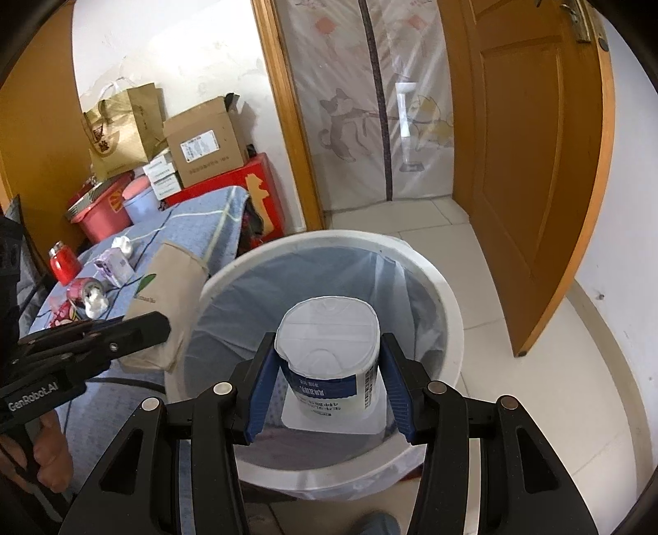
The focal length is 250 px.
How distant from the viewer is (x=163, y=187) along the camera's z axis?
0.75 metres

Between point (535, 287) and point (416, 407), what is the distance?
663 millimetres

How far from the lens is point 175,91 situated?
66.2 centimetres

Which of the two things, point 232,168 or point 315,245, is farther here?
point 232,168

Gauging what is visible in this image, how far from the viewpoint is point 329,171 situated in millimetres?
1236

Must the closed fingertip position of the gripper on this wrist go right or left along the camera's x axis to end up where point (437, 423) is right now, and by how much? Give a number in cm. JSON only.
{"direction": "right", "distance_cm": 3.2}

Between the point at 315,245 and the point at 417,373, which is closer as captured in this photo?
the point at 417,373

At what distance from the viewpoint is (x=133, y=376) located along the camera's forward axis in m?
0.17

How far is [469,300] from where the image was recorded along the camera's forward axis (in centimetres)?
78.4

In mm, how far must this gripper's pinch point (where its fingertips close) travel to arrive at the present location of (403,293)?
126

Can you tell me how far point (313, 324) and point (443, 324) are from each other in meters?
0.11

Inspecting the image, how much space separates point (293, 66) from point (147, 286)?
3.936 feet

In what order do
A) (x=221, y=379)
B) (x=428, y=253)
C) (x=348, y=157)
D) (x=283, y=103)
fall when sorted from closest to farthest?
1. (x=221, y=379)
2. (x=283, y=103)
3. (x=428, y=253)
4. (x=348, y=157)

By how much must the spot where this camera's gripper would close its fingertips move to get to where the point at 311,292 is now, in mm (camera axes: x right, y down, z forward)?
(-19, -18, 165)

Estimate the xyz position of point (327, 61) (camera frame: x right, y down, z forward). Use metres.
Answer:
(0.002, -0.979, 0.843)

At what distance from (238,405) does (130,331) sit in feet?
0.28

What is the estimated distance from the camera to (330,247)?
0.890 ft

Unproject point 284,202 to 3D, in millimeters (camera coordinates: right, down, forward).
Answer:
(-177, -315, 1031)

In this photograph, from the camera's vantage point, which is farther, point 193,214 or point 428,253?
point 428,253

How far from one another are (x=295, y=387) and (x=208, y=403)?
47 millimetres

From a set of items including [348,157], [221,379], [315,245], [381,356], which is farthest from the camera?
[348,157]

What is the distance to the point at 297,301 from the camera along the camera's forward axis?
299 mm

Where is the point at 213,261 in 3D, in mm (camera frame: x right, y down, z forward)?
(-152, -21, 315)

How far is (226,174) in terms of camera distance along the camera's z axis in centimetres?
76.5

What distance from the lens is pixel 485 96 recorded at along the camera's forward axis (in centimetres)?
62.3

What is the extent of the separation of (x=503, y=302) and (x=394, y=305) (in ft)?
2.34

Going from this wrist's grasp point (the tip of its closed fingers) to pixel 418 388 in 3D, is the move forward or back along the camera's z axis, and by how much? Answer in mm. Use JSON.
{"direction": "back", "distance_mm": 54}
